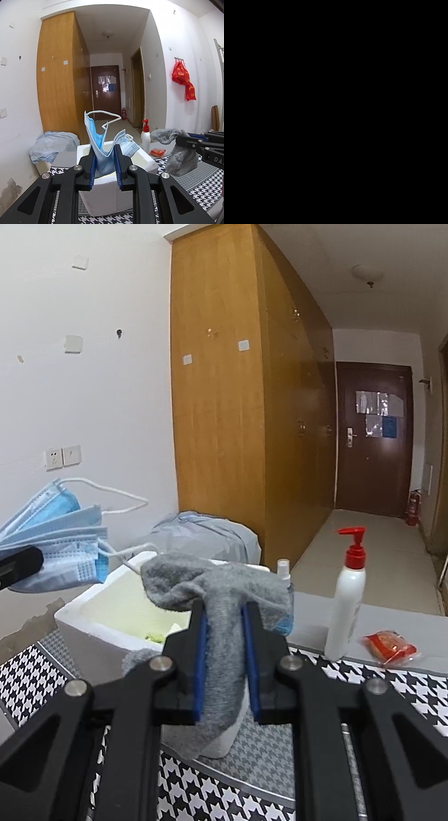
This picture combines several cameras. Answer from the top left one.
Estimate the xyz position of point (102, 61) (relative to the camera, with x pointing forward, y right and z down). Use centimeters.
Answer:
(366.7, -31.3, -187.8)

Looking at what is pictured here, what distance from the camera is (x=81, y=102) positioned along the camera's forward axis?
1804 millimetres

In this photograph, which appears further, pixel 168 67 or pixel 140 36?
pixel 140 36

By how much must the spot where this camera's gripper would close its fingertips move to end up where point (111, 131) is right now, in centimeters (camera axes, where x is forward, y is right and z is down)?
(271.0, 0.8, 48.8)

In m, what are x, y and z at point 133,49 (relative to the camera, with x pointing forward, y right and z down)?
(2.447, 0.582, -1.667)

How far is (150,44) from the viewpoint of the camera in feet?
5.03

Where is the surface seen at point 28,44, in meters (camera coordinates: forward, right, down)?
(0.886, -1.103, -0.961)

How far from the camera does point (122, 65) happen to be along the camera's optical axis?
375.1cm

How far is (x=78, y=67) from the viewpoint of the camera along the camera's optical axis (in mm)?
1644

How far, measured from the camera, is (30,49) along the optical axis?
95.1 centimetres

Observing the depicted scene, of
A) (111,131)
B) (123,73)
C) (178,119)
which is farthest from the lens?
(123,73)

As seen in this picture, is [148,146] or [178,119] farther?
[178,119]

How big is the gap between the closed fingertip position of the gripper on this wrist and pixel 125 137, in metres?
0.04

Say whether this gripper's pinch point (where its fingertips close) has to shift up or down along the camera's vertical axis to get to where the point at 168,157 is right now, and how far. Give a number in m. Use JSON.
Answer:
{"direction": "down", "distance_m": 0.032}

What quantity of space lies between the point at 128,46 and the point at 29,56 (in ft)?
8.80

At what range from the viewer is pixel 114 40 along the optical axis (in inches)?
99.02

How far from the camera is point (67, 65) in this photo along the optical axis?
1.25m

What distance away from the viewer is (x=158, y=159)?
0.44m

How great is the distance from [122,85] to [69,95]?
2828 mm

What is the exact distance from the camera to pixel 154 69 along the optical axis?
1581 millimetres

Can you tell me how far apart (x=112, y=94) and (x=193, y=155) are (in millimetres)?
3851

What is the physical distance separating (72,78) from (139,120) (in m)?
2.21

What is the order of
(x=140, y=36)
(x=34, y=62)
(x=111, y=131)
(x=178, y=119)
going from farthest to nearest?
(x=111, y=131), (x=140, y=36), (x=178, y=119), (x=34, y=62)

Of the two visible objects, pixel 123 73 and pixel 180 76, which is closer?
pixel 180 76

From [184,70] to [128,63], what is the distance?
212.0 cm

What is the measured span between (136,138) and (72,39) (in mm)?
2312

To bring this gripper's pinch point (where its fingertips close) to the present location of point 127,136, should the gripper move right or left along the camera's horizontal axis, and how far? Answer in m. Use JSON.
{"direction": "right", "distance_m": 0.033}
